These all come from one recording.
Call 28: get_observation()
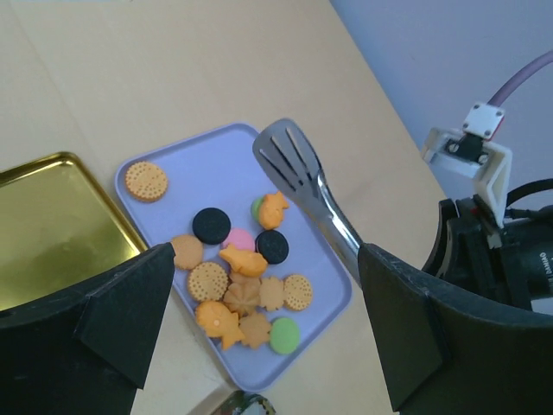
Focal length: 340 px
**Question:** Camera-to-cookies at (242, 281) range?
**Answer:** 15.3 in

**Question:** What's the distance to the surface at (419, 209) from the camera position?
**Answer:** 25.8 in

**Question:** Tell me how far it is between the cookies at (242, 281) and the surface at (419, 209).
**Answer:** 16.6 in

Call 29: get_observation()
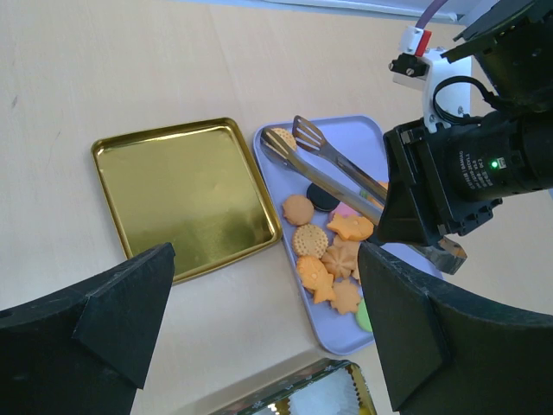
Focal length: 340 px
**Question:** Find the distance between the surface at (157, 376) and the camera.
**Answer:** 12.8 in

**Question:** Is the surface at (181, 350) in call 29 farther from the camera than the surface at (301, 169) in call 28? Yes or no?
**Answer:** Yes

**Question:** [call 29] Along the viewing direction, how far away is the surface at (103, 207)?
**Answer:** 14.0 in

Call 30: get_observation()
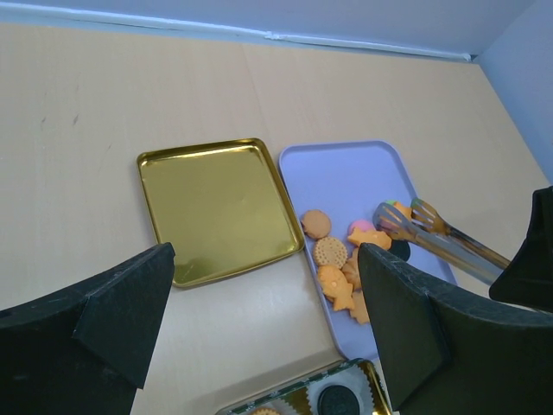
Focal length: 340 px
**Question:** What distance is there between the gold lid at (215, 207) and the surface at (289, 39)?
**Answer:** 14.7 in

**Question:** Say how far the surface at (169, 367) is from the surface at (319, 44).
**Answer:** 23.3 in

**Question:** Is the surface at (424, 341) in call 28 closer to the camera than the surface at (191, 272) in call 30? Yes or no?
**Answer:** Yes

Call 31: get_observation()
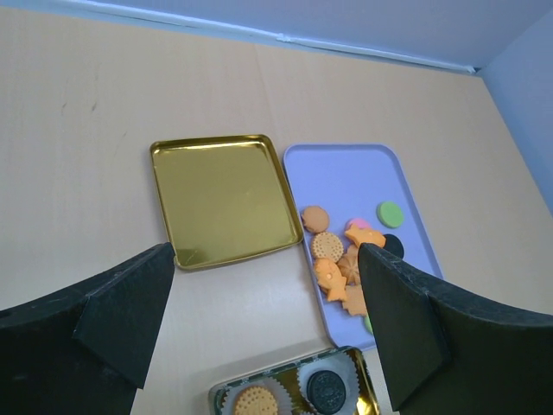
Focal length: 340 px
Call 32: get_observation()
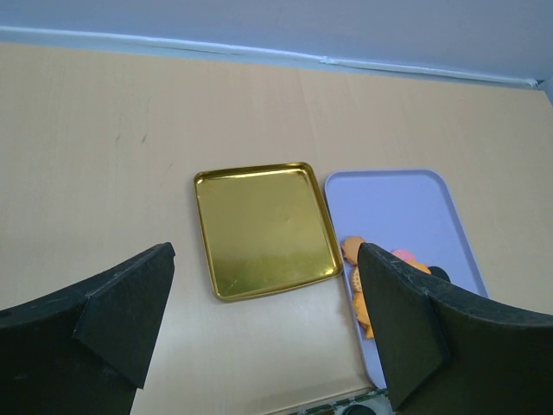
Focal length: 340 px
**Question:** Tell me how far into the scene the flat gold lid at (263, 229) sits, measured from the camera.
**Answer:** 17.8 in

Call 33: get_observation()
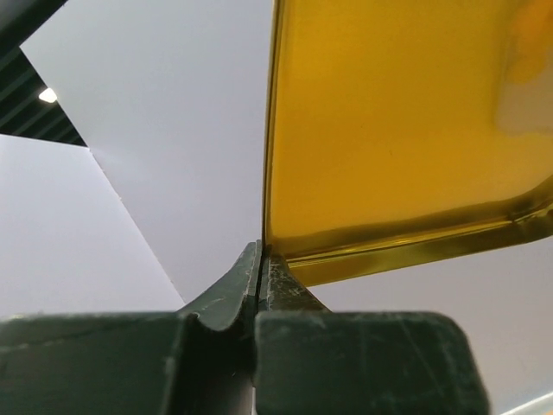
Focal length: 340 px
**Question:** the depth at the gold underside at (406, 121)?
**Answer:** 5.9 in

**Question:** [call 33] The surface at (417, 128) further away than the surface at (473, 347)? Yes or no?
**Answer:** No

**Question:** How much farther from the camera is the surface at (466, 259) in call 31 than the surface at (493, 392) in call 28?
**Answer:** 19.8 in

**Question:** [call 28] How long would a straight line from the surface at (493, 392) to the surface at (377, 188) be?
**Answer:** 22.4 in

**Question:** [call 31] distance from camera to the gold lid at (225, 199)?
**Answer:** 17.8 in

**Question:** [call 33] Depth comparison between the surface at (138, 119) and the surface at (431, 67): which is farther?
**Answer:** The surface at (138, 119)

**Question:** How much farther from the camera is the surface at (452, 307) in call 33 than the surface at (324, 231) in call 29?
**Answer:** 8.3 in

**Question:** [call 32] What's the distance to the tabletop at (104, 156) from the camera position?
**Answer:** 17.3 in

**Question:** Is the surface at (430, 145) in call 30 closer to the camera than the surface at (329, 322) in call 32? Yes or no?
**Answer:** No

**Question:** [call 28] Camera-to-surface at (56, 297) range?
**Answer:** 3.4 in

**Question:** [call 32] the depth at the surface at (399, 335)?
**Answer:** 4.0 in

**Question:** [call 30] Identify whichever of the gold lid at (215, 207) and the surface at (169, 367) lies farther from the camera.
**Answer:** The gold lid at (215, 207)

